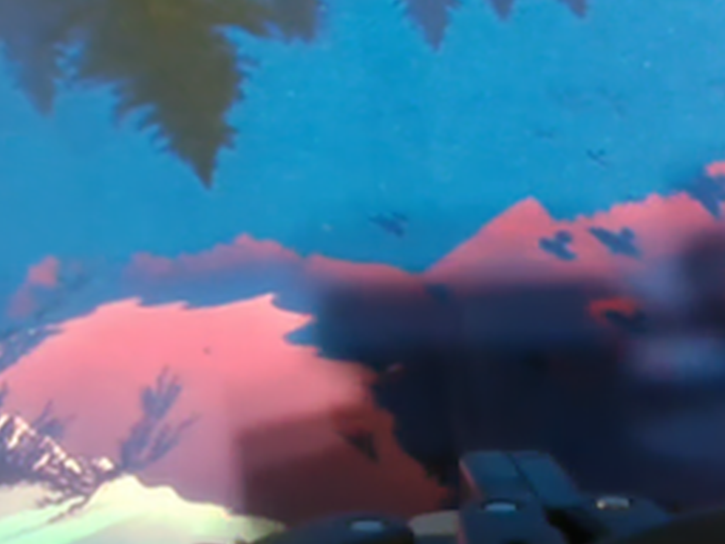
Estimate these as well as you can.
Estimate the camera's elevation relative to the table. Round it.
43 centimetres
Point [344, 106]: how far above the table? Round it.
0 centimetres
